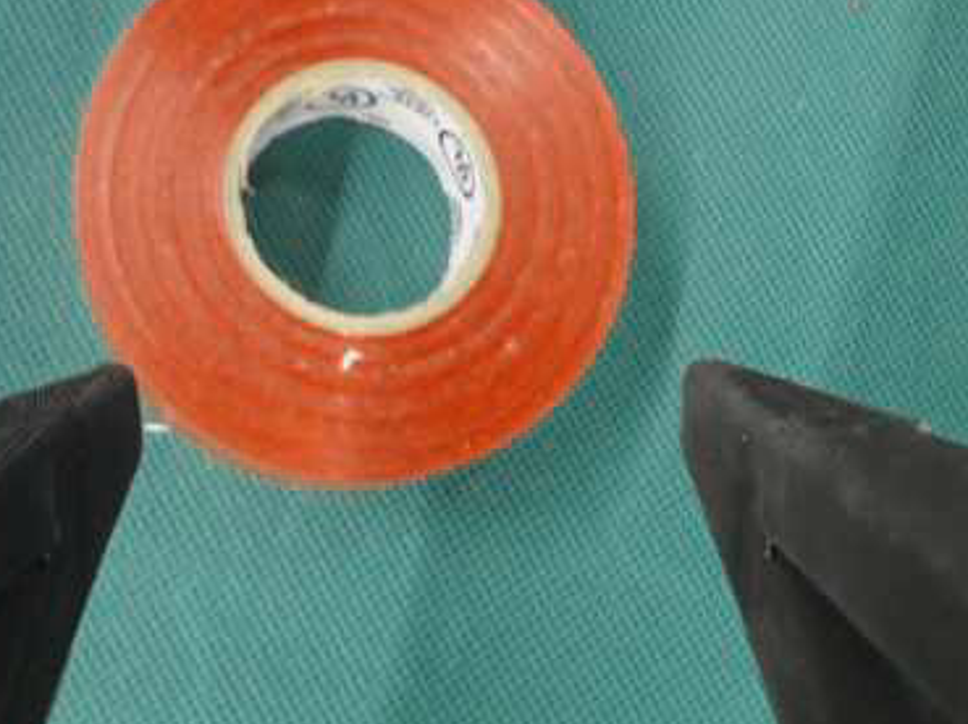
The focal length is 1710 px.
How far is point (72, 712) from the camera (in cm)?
22.3
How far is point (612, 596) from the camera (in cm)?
23.9
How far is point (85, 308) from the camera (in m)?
0.232
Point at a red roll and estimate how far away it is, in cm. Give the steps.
Position in the image: (384, 27)
Edge pixels: (77, 207), (633, 207)
Size in the image = 633 - 77 = 556 px
Real size ~ 7.3 cm
Distance = focal length * real size / size in the image = 1710 * 7.3 / 556 = 22.5 cm
